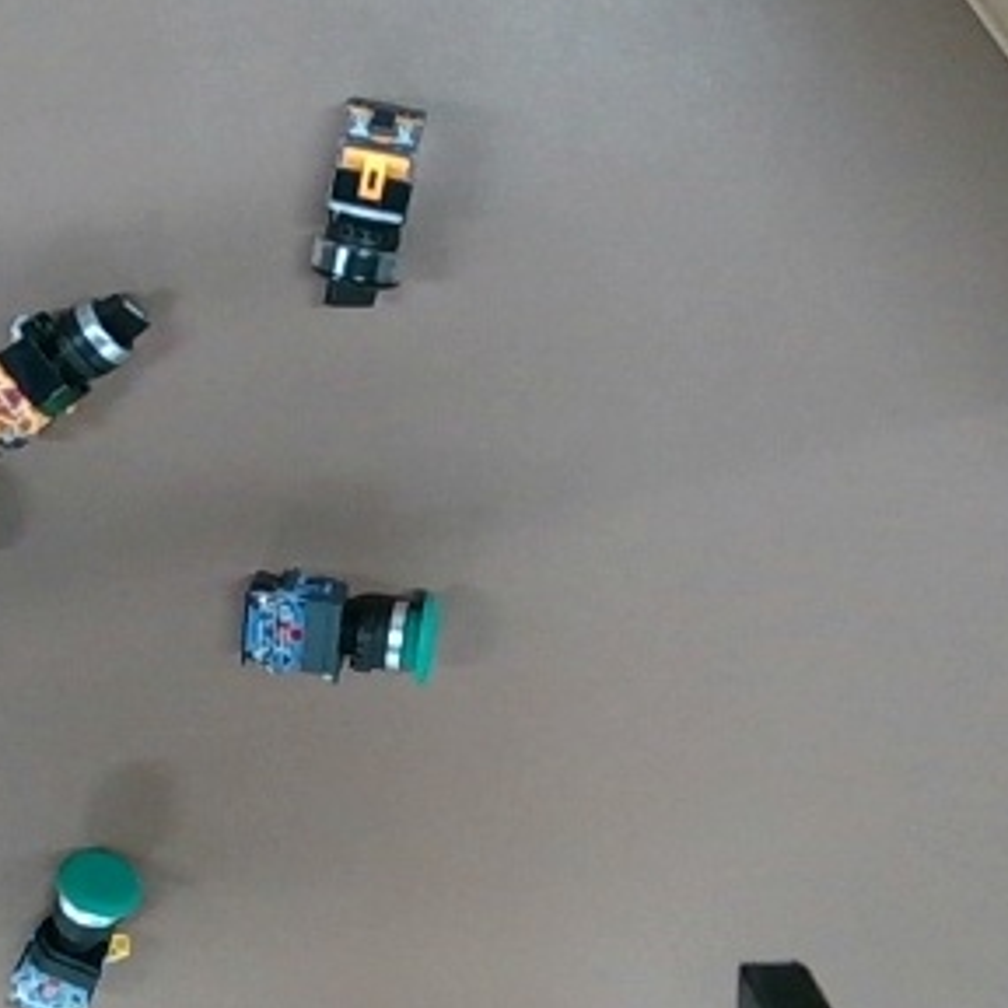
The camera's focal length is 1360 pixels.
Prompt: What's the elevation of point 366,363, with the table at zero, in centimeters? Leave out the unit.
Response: 0.0

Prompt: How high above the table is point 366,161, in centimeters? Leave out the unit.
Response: 3.3

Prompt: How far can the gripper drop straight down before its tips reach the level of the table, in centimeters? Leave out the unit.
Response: 39.8

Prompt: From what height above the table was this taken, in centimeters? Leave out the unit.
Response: 53.6

